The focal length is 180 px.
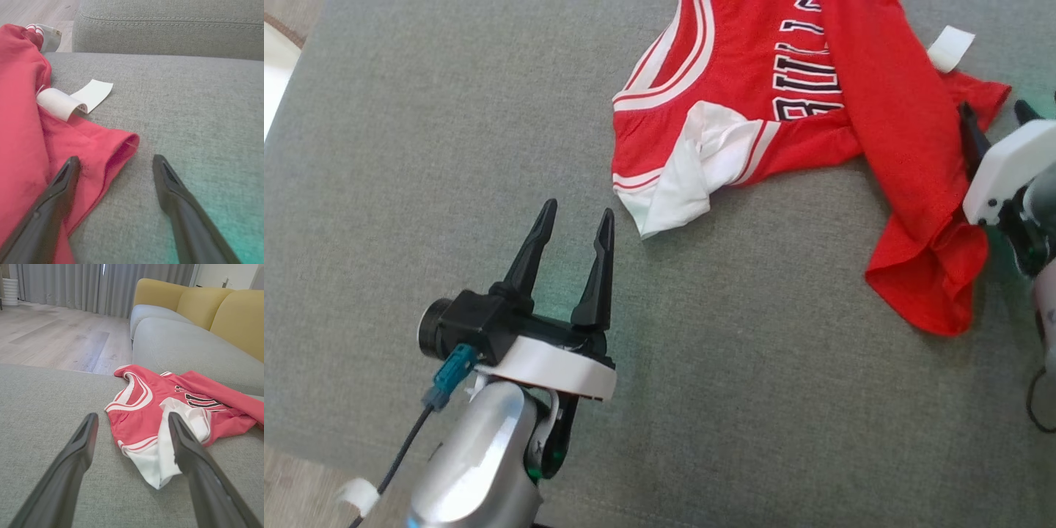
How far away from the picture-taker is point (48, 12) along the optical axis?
3.470 ft

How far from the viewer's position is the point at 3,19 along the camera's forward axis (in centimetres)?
108.7

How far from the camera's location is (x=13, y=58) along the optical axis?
188 millimetres

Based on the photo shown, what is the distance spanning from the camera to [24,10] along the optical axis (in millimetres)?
1115

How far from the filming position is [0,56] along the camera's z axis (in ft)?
0.59
